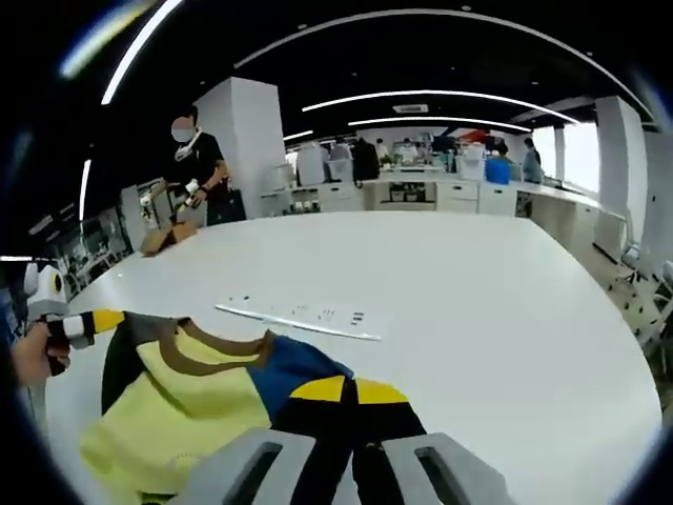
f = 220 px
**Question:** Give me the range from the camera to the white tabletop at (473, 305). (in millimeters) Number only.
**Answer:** 270

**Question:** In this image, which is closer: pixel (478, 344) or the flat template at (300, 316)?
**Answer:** pixel (478, 344)

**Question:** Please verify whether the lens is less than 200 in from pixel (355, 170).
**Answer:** Yes

